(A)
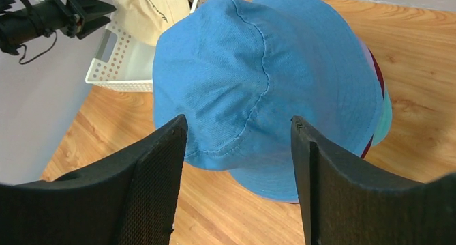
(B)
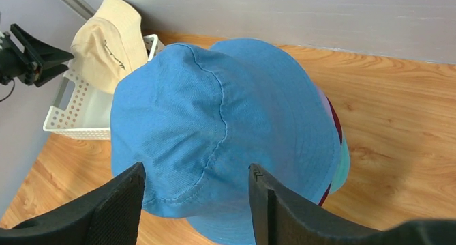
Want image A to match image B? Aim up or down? up
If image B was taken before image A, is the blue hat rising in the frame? yes
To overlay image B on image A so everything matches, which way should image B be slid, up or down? up
